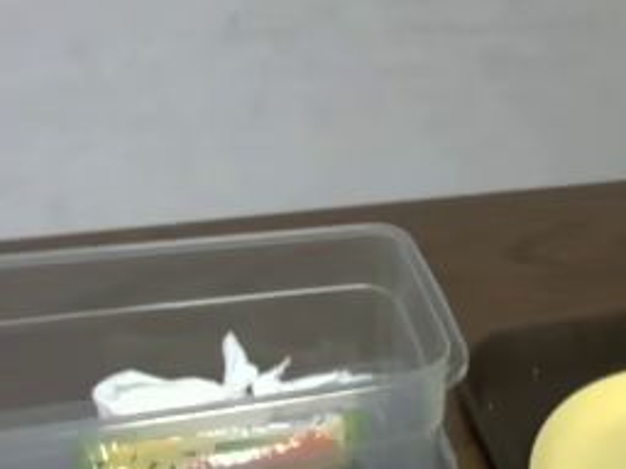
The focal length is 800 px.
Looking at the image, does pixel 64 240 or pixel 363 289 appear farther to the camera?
pixel 64 240

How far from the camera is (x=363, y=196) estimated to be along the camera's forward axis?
64.4 cm

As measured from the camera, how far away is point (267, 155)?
0.619 meters

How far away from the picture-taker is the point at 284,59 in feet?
1.938

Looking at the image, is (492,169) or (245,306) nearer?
(245,306)

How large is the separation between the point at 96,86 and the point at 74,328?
23.0 centimetres

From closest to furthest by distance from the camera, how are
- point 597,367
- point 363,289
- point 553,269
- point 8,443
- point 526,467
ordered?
point 8,443, point 526,467, point 363,289, point 597,367, point 553,269

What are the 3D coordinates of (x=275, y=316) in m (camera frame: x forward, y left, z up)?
(0.411, 0.017, -0.042)

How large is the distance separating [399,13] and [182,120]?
0.562 feet

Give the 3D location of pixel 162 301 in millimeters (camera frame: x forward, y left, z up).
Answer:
(406, 69, -33)

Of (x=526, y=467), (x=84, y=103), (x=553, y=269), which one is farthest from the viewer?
(x=84, y=103)

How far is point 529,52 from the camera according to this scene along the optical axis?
60.9 centimetres

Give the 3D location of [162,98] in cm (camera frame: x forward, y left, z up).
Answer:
(59.3, 9.8, 9.1)

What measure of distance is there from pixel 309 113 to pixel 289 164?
4.3 cm

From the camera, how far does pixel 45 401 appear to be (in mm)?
421

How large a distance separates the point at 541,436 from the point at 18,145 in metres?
0.407

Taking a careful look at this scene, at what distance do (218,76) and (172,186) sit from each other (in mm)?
89

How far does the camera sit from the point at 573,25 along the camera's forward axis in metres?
0.604

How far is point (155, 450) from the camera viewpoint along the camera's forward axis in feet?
0.955

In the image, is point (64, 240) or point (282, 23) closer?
point (282, 23)

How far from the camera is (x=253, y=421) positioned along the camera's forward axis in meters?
0.288

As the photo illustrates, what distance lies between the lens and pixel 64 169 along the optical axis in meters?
0.606

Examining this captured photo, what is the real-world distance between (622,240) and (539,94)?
0.136 meters
